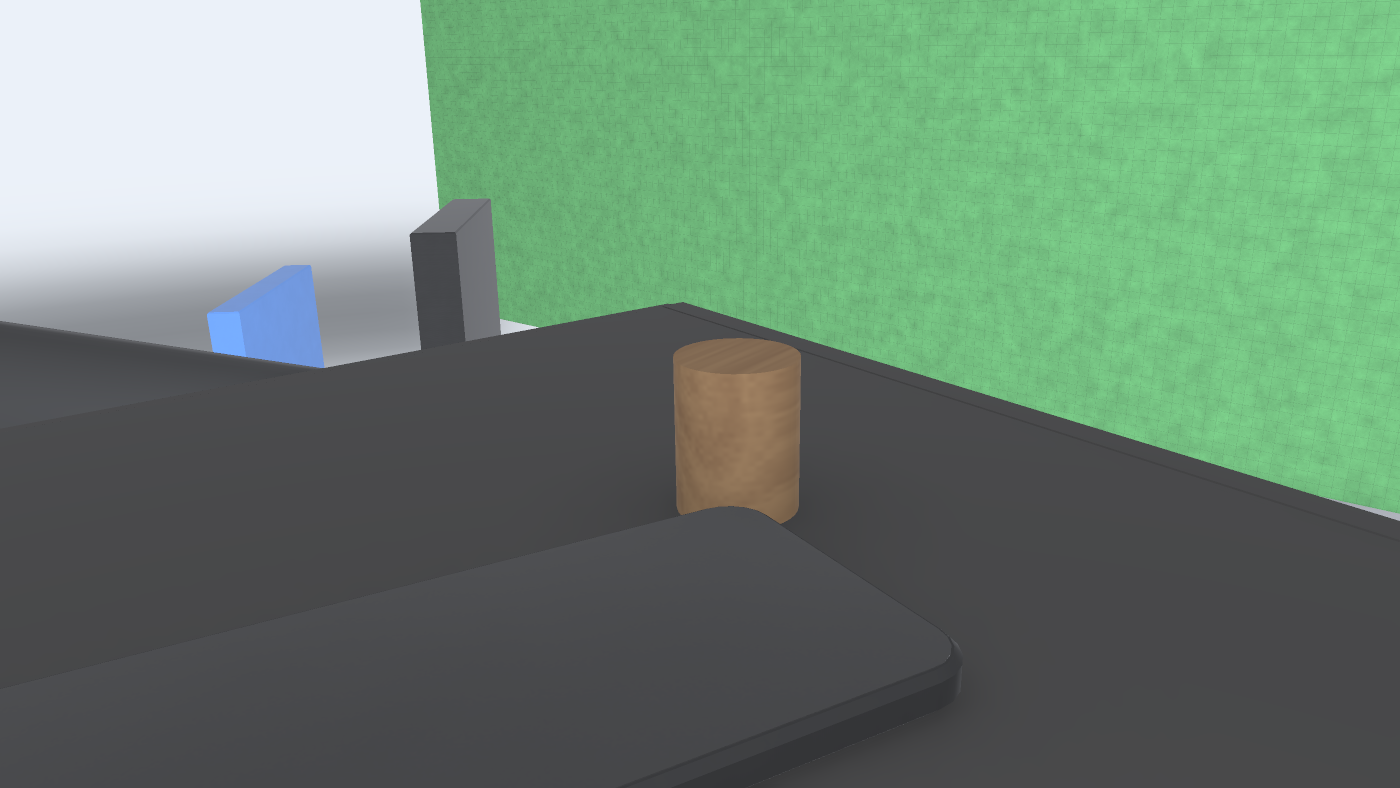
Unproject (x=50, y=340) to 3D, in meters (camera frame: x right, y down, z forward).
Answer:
(-0.246, -0.020, 0.407)

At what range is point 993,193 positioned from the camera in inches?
156.10

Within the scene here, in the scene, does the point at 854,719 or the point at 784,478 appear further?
the point at 784,478

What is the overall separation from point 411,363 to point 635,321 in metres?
0.091

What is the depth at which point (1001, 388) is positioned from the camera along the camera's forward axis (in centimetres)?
414.6

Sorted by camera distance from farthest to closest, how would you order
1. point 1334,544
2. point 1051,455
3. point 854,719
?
point 1051,455
point 1334,544
point 854,719

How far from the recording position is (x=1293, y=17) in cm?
323.2

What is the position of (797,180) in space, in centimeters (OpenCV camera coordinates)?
(40.7, -89.2, 448.7)

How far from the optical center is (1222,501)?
0.252 metres

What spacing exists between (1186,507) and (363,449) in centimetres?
20.9

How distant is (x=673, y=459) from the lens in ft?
0.925

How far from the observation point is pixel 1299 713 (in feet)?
0.569

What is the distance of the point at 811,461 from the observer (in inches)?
10.99

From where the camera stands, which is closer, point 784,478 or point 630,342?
point 784,478

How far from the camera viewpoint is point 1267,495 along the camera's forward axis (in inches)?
9.97

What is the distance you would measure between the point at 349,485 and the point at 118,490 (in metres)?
0.057

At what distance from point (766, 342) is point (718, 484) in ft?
0.121

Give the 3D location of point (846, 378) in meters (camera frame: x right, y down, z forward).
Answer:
(0.047, -0.005, 0.346)

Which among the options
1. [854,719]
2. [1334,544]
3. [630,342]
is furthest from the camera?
[630,342]

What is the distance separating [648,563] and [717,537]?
0.017 m

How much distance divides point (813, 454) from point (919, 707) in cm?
11.8

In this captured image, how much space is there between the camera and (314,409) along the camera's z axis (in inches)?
12.79

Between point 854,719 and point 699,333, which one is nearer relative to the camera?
point 854,719
